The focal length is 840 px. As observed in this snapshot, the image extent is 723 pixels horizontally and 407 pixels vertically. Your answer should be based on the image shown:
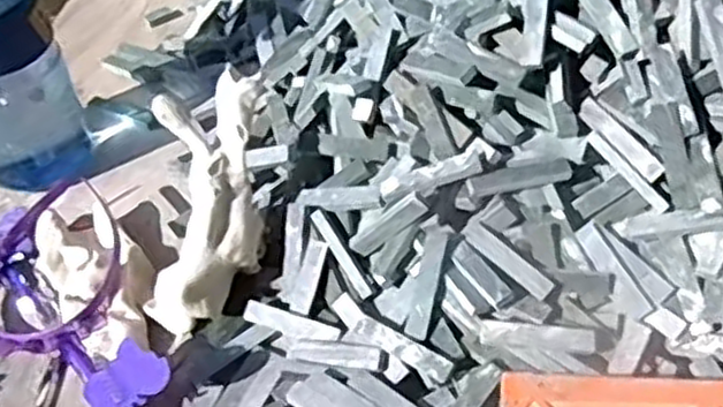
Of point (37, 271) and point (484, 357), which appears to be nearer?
point (484, 357)

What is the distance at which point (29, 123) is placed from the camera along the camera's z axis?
0.591 metres

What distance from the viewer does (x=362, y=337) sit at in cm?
48.7

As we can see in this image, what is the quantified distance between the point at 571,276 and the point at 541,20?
150mm

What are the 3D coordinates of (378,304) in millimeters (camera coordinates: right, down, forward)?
(10, 62, 511)

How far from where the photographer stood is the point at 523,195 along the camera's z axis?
1.699 ft

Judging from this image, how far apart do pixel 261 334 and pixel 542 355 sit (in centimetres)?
17.1

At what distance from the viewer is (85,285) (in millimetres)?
522

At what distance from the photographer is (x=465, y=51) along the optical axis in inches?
20.08

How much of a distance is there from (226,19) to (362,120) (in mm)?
267

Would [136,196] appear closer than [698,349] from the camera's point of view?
No

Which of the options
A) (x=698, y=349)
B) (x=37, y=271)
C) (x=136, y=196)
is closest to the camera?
(x=698, y=349)

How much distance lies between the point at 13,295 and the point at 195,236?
0.463 feet

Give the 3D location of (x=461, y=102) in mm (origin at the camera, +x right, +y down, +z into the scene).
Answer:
(60, -61, 516)

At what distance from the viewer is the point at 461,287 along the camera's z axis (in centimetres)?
48.6

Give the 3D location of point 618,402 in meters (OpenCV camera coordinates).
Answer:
(0.138, 0.107, 0.447)

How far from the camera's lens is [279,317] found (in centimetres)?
52.0

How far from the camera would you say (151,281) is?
21.65 inches

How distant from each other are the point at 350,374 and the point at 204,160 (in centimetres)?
15.2

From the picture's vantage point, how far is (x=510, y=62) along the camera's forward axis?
0.505m

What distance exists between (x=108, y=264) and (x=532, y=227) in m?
0.263

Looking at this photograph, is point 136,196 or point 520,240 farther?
point 136,196

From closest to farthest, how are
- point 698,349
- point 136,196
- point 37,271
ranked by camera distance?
1. point 698,349
2. point 37,271
3. point 136,196
